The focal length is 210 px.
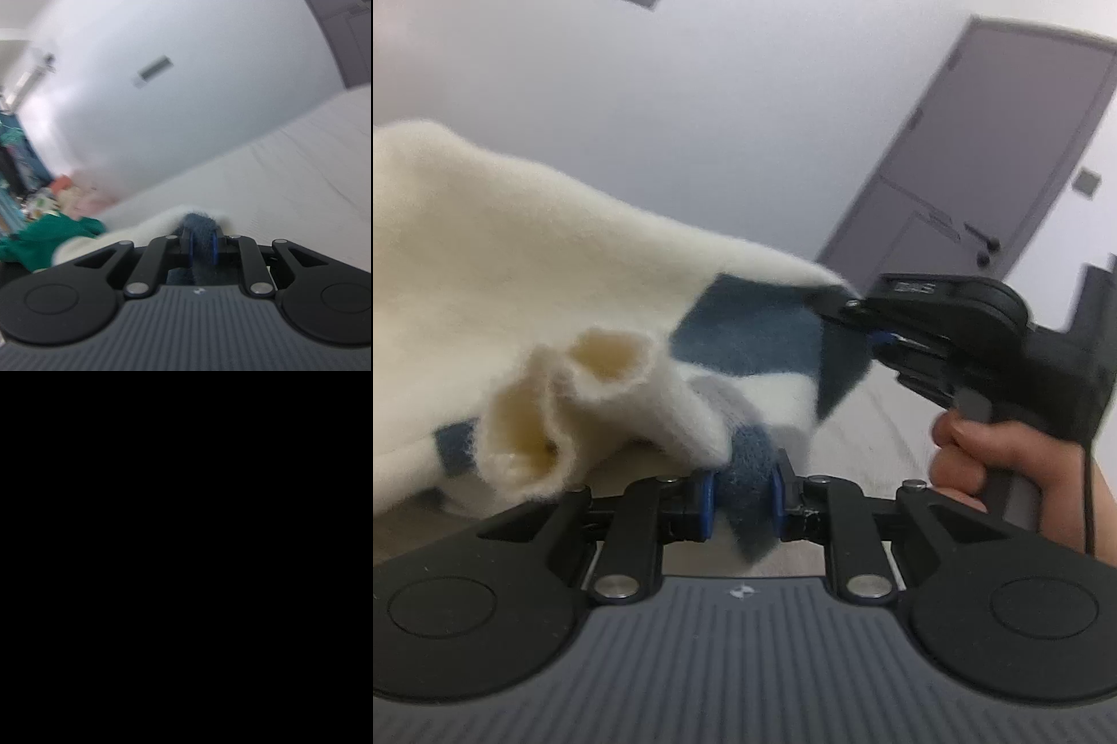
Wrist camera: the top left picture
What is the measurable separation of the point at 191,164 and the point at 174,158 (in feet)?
0.49

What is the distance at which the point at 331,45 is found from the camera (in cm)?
102.8

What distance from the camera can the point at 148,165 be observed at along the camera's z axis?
1.81 metres

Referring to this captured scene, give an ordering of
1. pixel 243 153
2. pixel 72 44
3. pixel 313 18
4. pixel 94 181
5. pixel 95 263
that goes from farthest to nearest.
pixel 94 181 > pixel 72 44 > pixel 313 18 > pixel 243 153 > pixel 95 263

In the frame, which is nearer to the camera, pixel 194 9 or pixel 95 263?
pixel 95 263

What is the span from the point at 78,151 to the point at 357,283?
213.6cm

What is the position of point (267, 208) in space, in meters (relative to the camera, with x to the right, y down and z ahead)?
(0.150, 0.042, 0.371)

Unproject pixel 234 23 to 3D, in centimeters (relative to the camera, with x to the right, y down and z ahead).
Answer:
(33.0, -116.5, 118.8)

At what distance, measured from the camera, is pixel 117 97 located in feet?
5.14

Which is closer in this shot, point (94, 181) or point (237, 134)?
point (237, 134)

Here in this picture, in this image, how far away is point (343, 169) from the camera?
0.32 meters

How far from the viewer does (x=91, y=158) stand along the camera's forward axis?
1868mm

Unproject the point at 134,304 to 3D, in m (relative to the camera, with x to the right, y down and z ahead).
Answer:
(-0.015, 0.033, 0.052)

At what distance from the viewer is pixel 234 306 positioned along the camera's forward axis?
0.05m

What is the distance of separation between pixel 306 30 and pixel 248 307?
1.82m

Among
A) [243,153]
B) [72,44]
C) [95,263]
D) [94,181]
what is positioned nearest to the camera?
[95,263]

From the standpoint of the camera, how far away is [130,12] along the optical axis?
1205 millimetres

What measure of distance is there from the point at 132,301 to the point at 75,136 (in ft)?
6.78

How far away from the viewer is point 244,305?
5.0cm

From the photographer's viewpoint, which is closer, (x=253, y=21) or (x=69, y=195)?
(x=253, y=21)

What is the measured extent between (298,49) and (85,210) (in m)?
2.06

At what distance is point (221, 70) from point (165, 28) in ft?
1.76

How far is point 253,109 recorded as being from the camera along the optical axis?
4.790 ft
